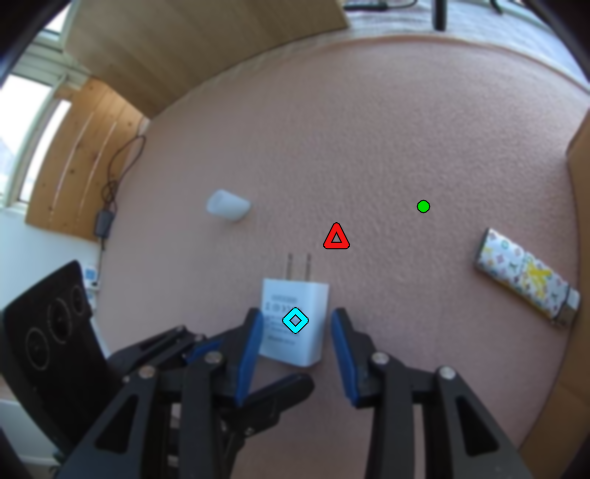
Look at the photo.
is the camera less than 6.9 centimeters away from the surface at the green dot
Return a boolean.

false

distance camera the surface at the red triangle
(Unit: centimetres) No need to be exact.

Roughly 14 centimeters from the viewpoint.

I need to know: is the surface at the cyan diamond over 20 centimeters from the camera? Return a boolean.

false

